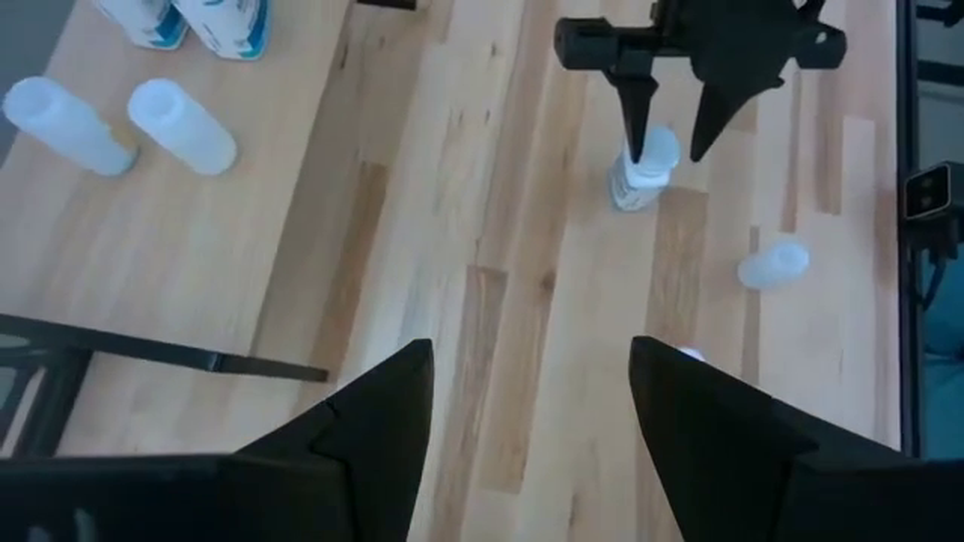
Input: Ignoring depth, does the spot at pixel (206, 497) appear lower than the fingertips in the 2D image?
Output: yes
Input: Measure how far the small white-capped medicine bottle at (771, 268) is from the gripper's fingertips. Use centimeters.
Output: 37.9 centimeters
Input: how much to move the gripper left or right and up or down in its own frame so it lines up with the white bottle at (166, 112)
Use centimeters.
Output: left by 18.7 centimeters, up by 5.0 centimeters
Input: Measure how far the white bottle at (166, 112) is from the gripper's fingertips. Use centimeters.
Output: 26.6 centimeters
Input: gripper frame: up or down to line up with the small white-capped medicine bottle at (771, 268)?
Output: down
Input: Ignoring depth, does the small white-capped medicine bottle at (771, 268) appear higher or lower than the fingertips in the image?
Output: higher
